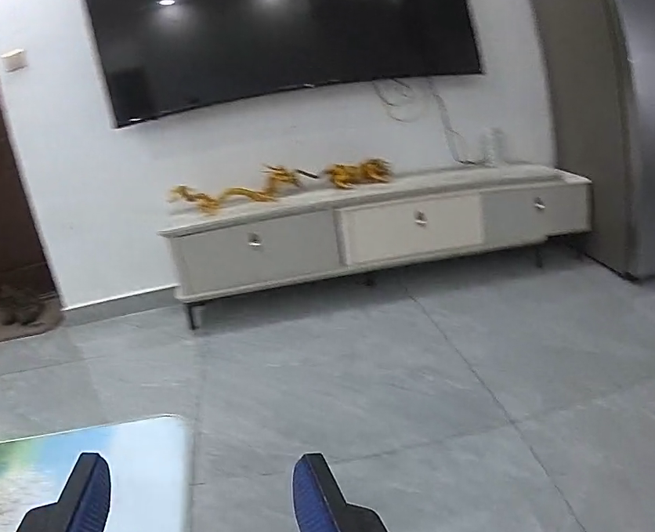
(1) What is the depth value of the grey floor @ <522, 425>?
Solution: The camera is 1.11 m from the grey floor @ <522, 425>.
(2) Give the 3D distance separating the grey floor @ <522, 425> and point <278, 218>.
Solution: It comes to 1.09 m.
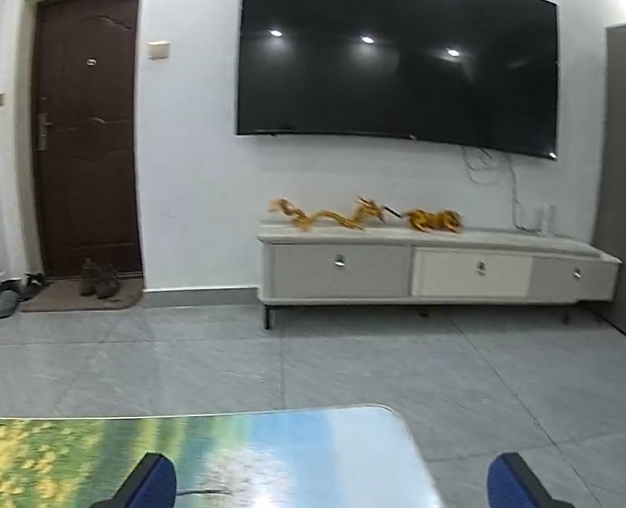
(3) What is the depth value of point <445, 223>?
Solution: The camera is 1.93 m from point <445, 223>.
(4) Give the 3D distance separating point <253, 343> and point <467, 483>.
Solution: It comes to 1.03 m.
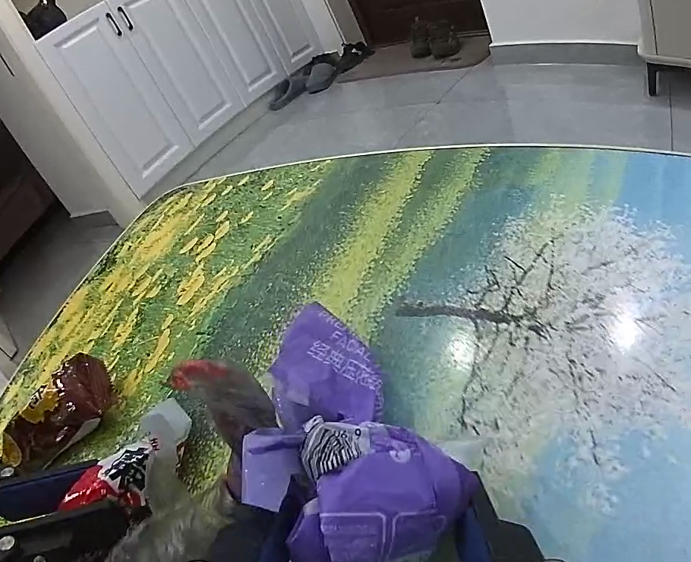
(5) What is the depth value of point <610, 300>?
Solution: The camera is 0.15 m from point <610, 300>.
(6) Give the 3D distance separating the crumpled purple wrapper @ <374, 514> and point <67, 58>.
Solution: It comes to 1.96 m.
